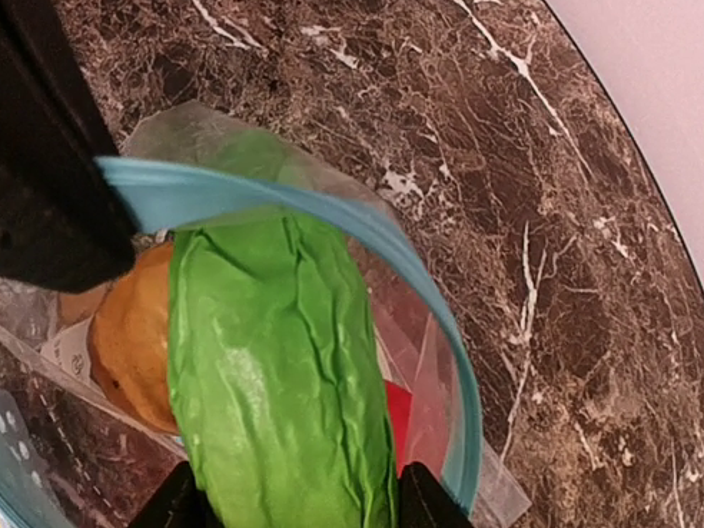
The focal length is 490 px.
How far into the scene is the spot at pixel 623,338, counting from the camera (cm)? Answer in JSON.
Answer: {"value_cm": 32.9}
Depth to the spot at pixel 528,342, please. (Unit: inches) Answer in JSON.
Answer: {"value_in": 11.7}
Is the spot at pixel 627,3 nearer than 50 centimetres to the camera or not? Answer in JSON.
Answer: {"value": true}
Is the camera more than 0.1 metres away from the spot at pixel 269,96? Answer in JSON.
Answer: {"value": true}
